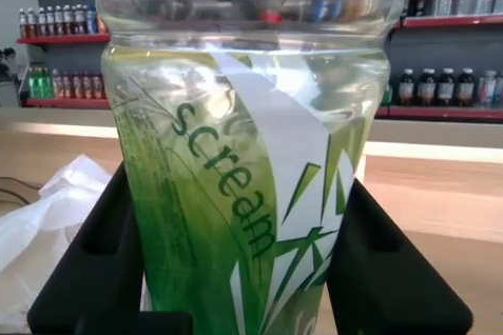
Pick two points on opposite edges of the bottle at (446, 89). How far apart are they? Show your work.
Physical span ≈ 17.4 cm
Endpoints: (446, 69), (446, 105)
Span in pixels = 105 - 69 = 36 px
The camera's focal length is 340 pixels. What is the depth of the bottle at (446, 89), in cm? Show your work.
Depth = focal length * physical span / span in pixels = 340 * 17.4 / 36 = 164.3 cm
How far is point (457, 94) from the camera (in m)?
1.61
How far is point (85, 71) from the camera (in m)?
2.20
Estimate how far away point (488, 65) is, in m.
1.68
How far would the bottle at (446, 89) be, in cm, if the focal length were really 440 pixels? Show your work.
Depth = focal length * physical span / span in pixels = 440 * 17.4 / 36 = 212.7 cm
